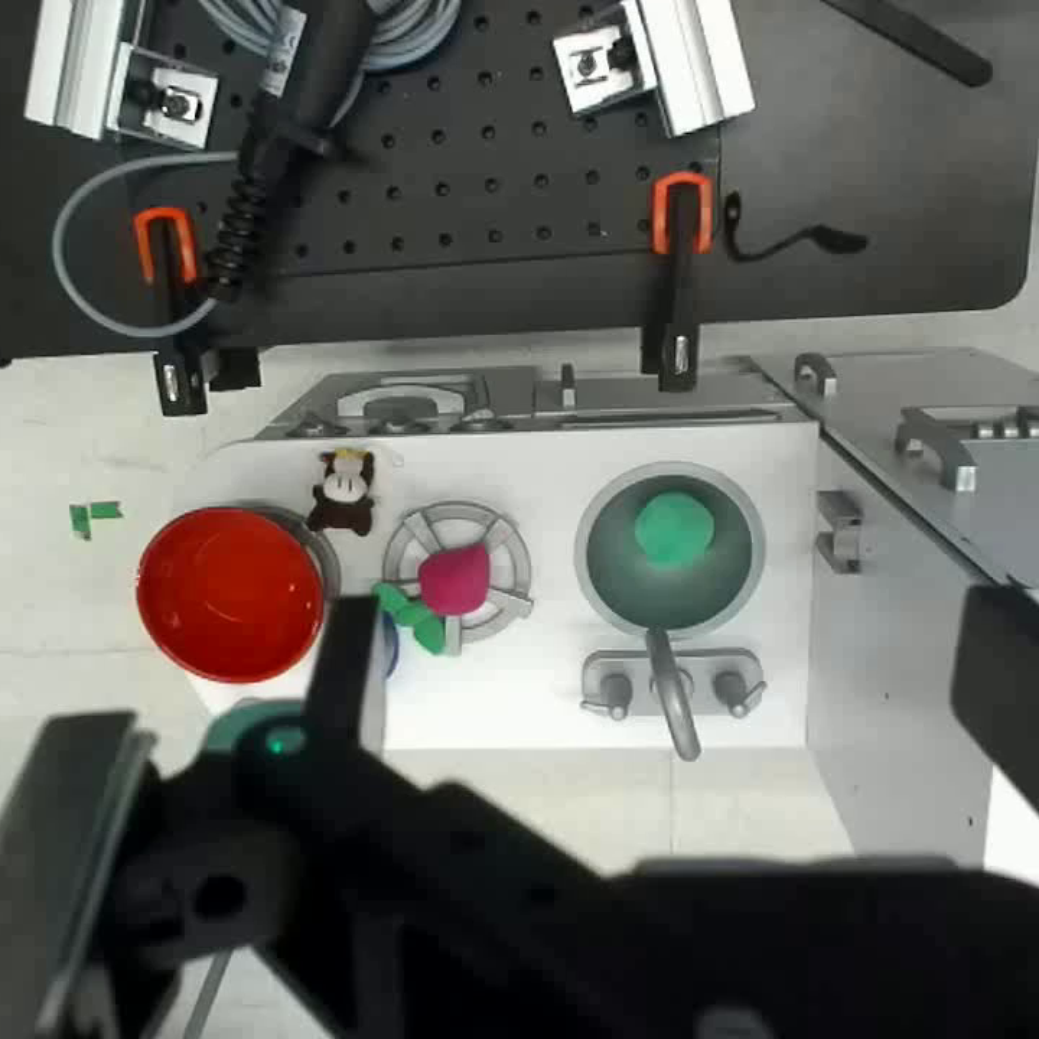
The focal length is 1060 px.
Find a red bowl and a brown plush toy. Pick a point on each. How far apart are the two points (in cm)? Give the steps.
Red bowl: at (231, 586), depth ≈ 93.9 cm
Brown plush toy: at (341, 495), depth ≈ 89.7 cm
Gap across the image ≈ 13.0 cm
Depth gap = 93.9 − 89.7 = 4.2 cm
Total distance = √(gap across the image² + depth gap²) = √(13.0² + 4.2²) = 13.7 cm
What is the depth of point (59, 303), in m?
0.706
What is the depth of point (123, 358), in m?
1.401
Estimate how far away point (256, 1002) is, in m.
1.766
